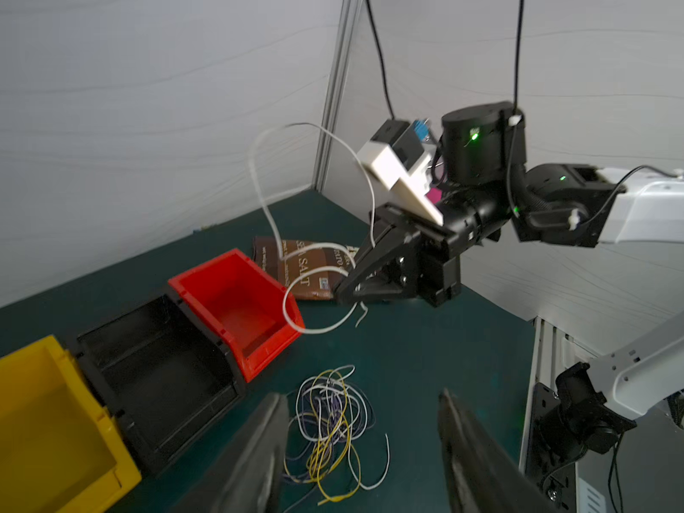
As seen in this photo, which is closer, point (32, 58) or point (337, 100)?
point (32, 58)

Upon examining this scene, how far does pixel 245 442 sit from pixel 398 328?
1.732 ft

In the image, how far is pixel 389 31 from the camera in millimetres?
658

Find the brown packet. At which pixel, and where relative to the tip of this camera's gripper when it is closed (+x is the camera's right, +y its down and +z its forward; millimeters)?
(311, 273), offset (-66, -17, 498)

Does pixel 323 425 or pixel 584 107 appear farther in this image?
pixel 584 107

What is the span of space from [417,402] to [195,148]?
1.970ft

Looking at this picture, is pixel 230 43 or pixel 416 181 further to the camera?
pixel 230 43

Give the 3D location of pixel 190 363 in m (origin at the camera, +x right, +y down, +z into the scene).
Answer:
(-0.218, 0.145, 0.440)

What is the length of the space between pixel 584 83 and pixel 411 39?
0.363 metres

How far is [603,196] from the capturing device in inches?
8.87

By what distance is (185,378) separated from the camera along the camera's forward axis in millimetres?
424

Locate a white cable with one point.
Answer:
[319, 331]

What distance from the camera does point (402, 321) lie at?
59.1cm

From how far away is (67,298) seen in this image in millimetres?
482

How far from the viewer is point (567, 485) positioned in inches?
16.14

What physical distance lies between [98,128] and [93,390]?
34.6 cm

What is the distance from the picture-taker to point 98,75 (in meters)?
0.417

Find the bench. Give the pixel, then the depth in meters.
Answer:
(400, 355), 0.533 meters

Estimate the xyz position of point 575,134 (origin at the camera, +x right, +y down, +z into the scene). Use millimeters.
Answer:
(458, -223, 524)

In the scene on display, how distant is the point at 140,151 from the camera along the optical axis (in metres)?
0.509
